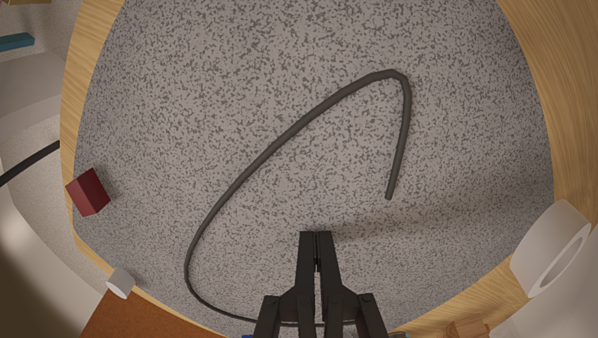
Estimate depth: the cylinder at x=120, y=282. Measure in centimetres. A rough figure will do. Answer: Approximately 18 centimetres
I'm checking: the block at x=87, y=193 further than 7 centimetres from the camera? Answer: Yes
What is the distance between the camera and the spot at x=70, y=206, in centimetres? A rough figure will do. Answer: Approximately 16 centimetres
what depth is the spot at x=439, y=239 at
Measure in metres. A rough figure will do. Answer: Approximately 0.14 metres
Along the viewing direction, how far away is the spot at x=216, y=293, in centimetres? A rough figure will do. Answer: Approximately 19 centimetres
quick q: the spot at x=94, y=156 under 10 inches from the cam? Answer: Yes
